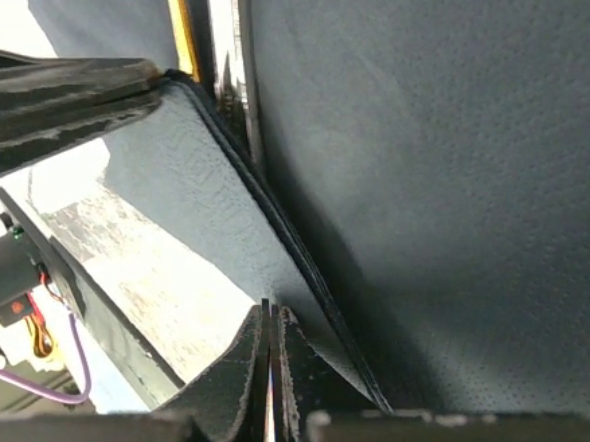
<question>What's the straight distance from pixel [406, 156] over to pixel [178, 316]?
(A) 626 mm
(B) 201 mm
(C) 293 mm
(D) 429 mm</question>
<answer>(B) 201 mm</answer>
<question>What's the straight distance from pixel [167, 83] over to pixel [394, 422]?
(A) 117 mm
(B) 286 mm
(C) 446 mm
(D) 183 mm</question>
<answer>(A) 117 mm</answer>
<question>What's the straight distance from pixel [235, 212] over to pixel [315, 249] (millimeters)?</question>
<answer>25 mm</answer>
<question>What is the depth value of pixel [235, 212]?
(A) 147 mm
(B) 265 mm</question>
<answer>(A) 147 mm</answer>
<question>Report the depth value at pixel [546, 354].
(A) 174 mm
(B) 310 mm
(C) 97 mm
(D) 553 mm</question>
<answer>(C) 97 mm</answer>
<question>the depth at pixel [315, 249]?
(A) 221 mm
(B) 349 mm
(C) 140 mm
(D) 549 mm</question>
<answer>(C) 140 mm</answer>
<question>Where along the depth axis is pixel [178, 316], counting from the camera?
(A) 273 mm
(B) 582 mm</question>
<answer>(A) 273 mm</answer>
